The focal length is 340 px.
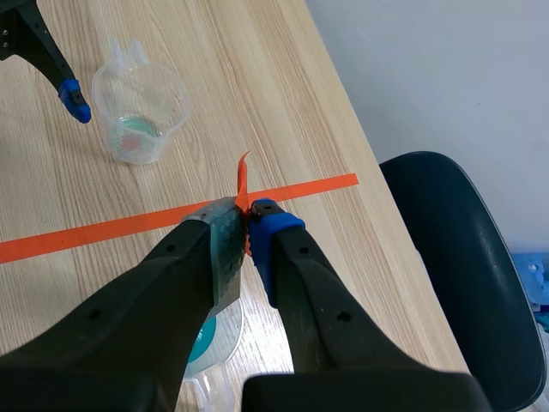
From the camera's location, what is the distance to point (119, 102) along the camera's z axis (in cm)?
40.8

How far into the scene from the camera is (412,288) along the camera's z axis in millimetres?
524

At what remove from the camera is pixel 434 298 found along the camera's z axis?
0.54 m

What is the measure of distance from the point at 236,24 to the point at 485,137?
984 mm

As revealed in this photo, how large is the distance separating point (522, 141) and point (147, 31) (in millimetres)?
1210

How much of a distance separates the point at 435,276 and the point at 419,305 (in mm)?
84

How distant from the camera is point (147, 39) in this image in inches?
18.33

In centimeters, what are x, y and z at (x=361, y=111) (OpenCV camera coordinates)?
(28.2, -32.2, 115.7)

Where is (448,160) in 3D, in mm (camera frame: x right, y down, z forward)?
(288, -74, 571)

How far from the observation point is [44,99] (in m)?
0.38

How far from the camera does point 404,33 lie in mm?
895

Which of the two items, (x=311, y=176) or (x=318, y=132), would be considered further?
(x=318, y=132)

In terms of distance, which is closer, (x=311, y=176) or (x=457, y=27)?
(x=311, y=176)

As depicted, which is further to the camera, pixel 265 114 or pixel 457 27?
pixel 457 27

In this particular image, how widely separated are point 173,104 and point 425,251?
46.7 centimetres

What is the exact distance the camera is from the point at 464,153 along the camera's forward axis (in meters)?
1.23

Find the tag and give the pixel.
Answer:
(242, 184)

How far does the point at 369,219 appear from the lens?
534mm
